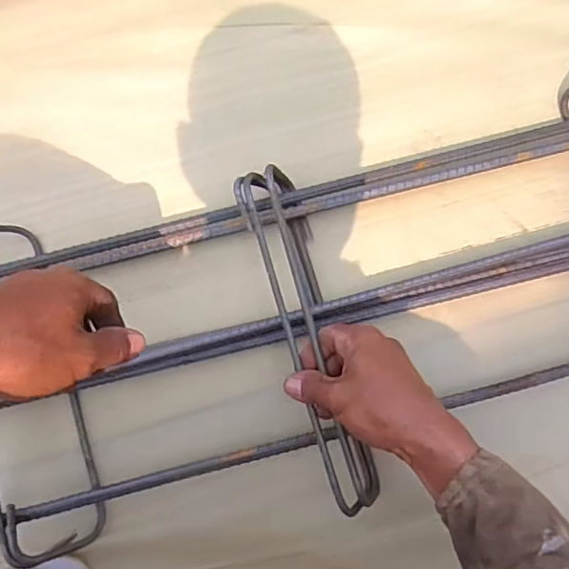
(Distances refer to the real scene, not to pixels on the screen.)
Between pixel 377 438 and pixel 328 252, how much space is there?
0.215 metres

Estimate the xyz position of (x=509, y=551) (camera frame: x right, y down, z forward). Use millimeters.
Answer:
(132, 157, 329)

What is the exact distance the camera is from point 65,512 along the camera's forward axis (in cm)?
49.2

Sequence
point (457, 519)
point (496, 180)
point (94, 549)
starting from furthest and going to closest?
1. point (496, 180)
2. point (94, 549)
3. point (457, 519)

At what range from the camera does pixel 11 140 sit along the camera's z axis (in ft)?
1.842

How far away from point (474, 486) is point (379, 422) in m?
0.071

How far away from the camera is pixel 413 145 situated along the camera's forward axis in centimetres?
56.5

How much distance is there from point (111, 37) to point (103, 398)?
36.5 cm

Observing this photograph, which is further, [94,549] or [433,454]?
[94,549]

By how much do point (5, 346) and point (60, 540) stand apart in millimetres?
303

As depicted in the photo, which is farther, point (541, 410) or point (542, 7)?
point (542, 7)

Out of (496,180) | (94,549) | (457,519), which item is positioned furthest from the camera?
(496,180)

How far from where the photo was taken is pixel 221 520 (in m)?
0.534

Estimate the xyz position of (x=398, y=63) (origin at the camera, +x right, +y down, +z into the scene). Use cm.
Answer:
(11.7, -22.7, 57.5)

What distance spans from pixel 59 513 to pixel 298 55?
495 mm

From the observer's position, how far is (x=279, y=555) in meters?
0.533

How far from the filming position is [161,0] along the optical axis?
59.2 cm

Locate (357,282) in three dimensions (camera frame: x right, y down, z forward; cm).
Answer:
(7.1, -0.2, 54.7)

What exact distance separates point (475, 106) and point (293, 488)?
421 millimetres

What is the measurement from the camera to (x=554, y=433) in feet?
1.680

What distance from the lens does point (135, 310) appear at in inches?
21.88

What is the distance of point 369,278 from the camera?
548mm

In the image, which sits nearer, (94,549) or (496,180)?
(94,549)
